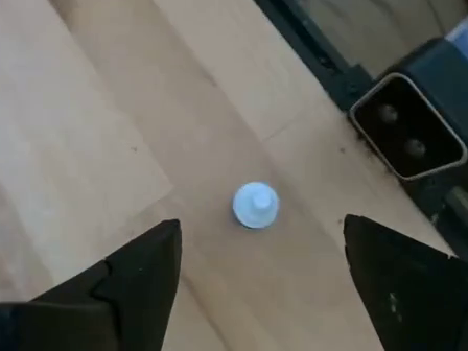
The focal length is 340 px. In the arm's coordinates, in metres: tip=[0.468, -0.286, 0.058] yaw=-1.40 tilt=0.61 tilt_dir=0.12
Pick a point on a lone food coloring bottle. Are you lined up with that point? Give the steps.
Lone food coloring bottle: at (255, 205)
Spot straight below the gripper: (254, 230)
Error right in the image ≈ -0.001 m
Error up in the image ≈ 0.008 m
Image right, in the arm's axes = (cos(yaw), sin(yaw)) = (cos(-1.40), sin(-1.40)) = (0.170, -0.985)
Image up, in the arm's axes = (-sin(yaw), cos(yaw)) = (0.985, 0.170)
Move = error right × image right + error up × image up = -0.001 × (0.170, -0.985) + 0.008 × (0.985, 0.170) = (0.008, 0.002) m
New position = tip + move = (0.468, -0.286) + (0.008, 0.002) = (0.476, -0.284) m
Distance to move = √(0.008² + 0.002²) = 0.008 m
Lined up (within 0.02 m)? 0.008 < 0.02, so yes
